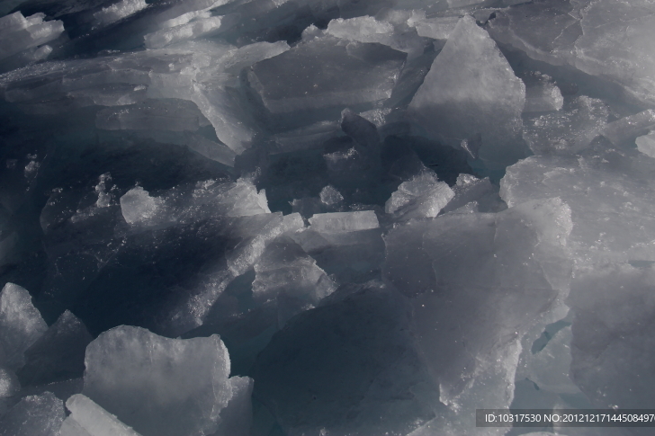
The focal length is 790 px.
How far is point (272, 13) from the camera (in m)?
2.380
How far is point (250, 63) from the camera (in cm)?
204.6
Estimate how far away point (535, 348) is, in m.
1.558
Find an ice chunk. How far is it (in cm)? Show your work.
Location: (497, 298)
Endpoints: (441, 429), (520, 204)
Apparent span = √((520 − 441)² + (429 − 204)²) = 238 px
True span ≈ 46.2 cm
Depth = focal length × true span / apparent span = 790 × 46.2 / 238 = 153.4 cm
